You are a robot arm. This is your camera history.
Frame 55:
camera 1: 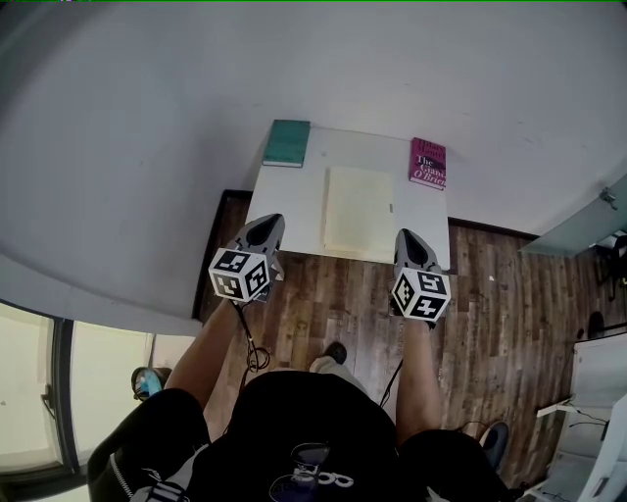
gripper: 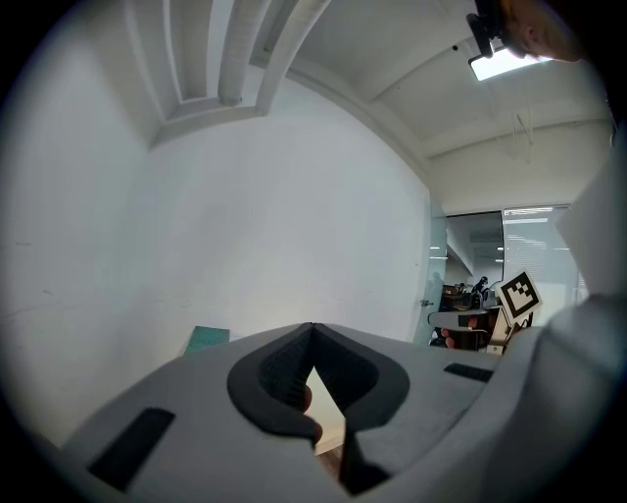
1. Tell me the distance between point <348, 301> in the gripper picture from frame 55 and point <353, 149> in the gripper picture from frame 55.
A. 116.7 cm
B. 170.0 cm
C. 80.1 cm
A
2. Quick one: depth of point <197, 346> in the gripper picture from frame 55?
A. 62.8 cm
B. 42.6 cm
B
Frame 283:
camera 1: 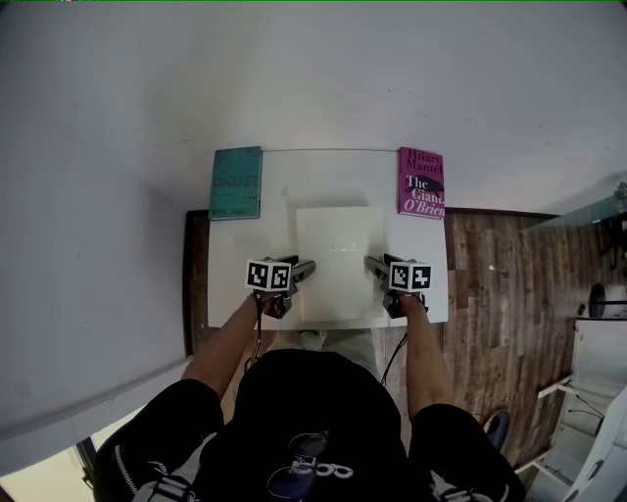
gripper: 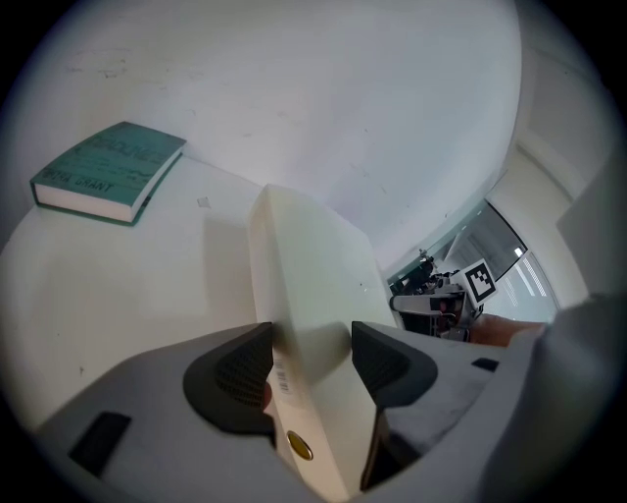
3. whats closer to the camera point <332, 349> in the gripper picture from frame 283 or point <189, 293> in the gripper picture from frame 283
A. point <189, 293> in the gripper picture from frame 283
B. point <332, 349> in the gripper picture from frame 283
B
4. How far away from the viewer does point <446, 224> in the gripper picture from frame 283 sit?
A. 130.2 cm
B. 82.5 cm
A
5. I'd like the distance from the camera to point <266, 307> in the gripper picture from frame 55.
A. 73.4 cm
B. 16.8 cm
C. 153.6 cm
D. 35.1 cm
A
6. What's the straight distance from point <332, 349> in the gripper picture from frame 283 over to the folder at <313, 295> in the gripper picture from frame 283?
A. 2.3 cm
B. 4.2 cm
B
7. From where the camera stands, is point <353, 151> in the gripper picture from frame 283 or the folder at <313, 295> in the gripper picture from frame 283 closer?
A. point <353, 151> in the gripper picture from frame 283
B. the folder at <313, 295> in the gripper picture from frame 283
B
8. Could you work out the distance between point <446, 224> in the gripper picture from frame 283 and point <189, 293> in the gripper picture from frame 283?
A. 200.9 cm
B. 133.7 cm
A
